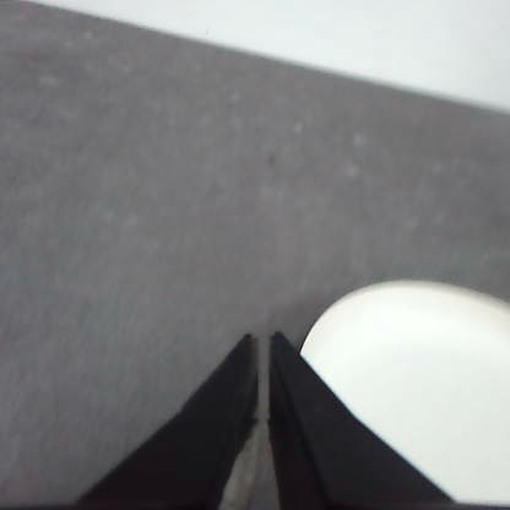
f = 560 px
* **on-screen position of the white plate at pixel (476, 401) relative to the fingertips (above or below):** below
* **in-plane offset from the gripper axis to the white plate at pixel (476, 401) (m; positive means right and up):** (+0.12, -0.14)
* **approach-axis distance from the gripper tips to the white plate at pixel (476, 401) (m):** 0.15
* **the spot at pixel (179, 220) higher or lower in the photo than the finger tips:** higher
